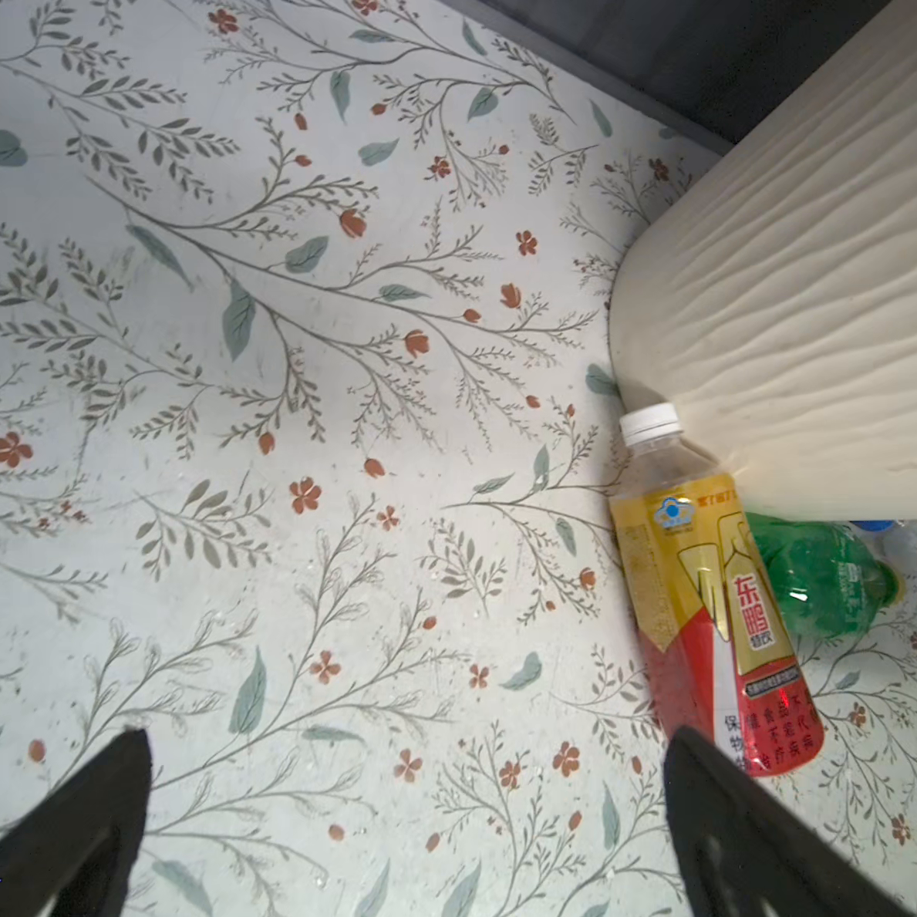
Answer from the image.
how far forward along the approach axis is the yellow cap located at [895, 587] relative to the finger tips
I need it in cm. 21.9 centimeters.
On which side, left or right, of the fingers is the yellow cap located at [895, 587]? My answer: right.
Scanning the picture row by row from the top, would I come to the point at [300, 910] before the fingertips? No.
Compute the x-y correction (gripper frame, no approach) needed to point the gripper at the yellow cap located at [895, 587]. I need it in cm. Go 34.2 centimeters to the right and 14.4 centimeters down.
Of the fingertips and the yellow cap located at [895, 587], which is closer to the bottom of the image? The fingertips are nearer the bottom of the image than the yellow cap located at [895, 587].
